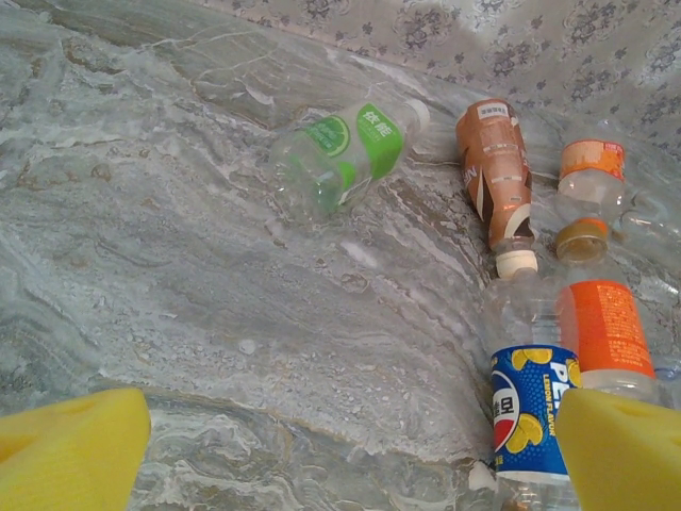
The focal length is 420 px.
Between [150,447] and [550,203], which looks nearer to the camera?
[150,447]

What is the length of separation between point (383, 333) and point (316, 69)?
28.2cm

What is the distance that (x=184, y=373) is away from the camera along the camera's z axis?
0.833 feet

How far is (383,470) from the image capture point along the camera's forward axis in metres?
0.261

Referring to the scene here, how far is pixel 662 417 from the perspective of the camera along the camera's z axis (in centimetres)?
7.3

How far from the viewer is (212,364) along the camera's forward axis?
261mm

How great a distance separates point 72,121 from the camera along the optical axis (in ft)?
1.029

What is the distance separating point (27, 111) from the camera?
0.307m

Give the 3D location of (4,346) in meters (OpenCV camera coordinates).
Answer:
(-0.192, 0.051, 0.232)

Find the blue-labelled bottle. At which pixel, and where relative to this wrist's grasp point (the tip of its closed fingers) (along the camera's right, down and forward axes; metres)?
(535, 410), offset (0.115, 0.059, 0.160)

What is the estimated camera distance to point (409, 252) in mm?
349

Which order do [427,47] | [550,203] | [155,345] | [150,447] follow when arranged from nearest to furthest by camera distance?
[150,447] → [155,345] → [550,203] → [427,47]

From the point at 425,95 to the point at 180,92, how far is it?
0.839 feet

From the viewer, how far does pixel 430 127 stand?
1.438 ft

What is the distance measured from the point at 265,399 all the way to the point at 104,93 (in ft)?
0.903

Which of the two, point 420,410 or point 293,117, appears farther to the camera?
point 293,117

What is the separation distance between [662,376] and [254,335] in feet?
1.177

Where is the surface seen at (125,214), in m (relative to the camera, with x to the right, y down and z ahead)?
(-0.155, -0.029, 0.291)
